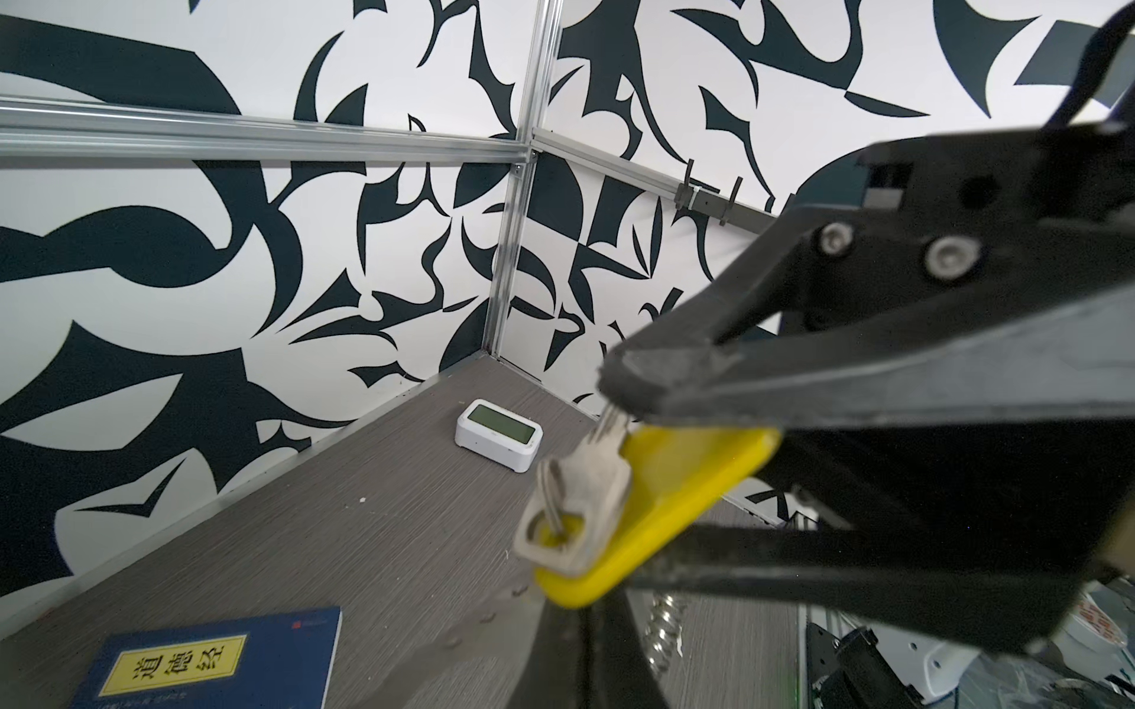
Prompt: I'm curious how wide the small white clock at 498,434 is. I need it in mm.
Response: 81mm

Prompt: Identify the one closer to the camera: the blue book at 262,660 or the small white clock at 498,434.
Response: The blue book

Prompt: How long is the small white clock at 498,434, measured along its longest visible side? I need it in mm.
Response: 140mm

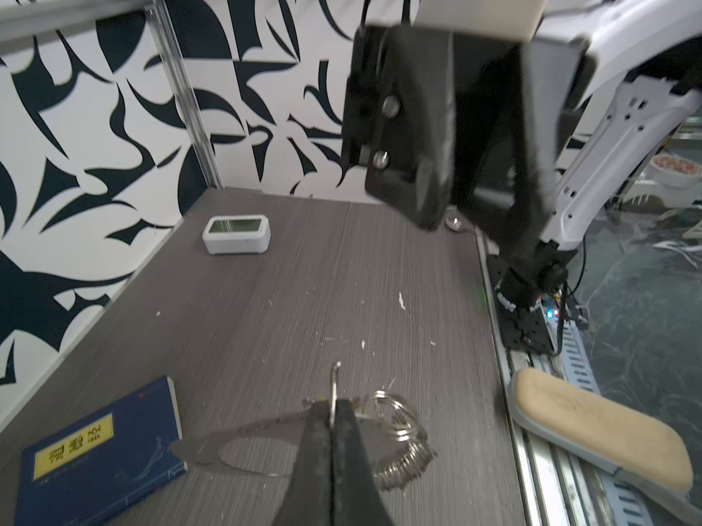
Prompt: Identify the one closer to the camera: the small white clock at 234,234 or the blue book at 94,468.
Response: The blue book

